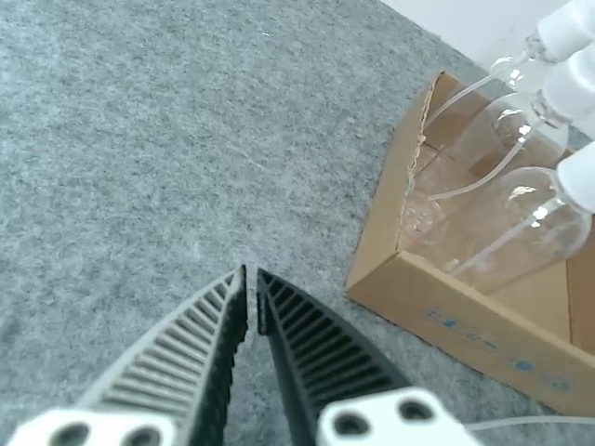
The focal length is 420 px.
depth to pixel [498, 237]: 17.6 centimeters
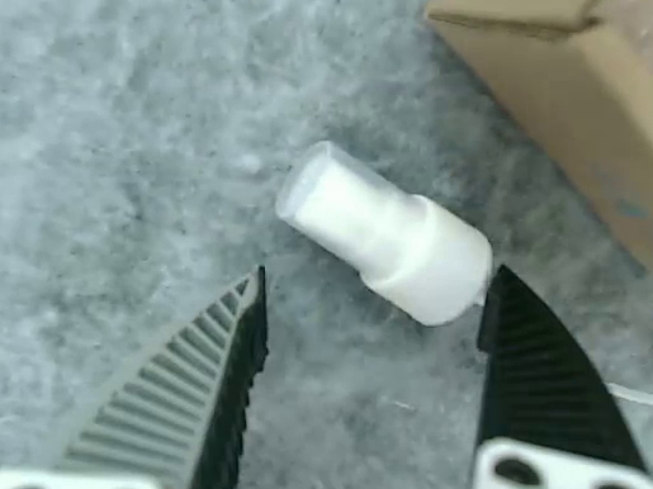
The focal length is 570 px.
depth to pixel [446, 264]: 11.1 centimeters
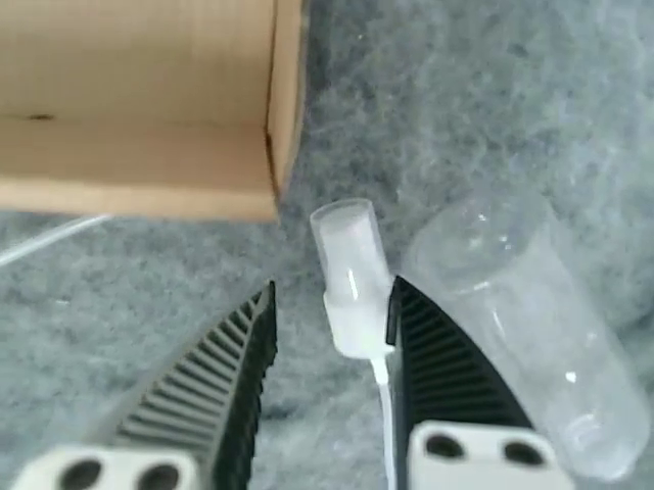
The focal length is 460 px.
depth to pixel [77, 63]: 11.6 centimeters
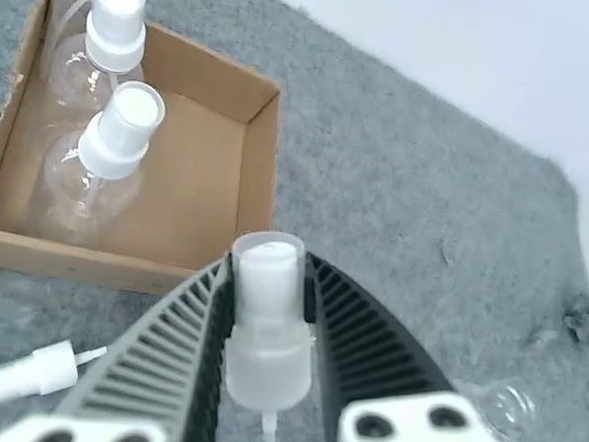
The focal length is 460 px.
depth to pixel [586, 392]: 55.9 centimeters
